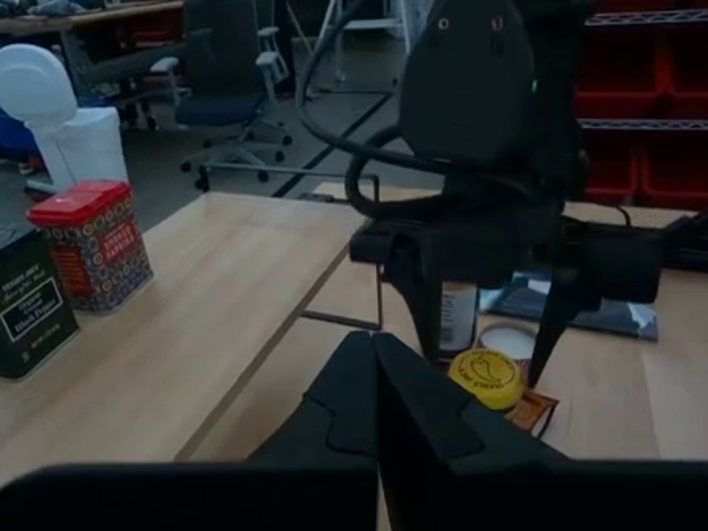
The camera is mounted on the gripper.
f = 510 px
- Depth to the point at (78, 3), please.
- 336.6 centimeters.
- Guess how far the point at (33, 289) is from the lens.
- 30.7 centimeters.
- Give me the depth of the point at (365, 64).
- 538.0 centimeters.
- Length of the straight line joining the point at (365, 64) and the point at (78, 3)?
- 285.1 centimeters.
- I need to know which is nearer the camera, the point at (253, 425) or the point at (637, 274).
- The point at (637, 274).
